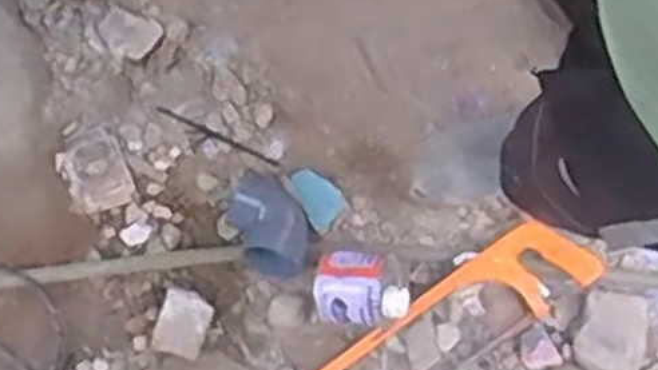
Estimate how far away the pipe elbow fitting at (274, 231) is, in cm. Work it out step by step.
Edges: (247, 172), (293, 277)
Actual size ≈ 15.4 cm
Apparent size = √((293 - 247)² + (277 - 172)²) = 115 px
Focal length ≈ 1000 px
Depth = focal length × actual size / apparent size = 1000 × 15.4 / 115 = 133.9 cm
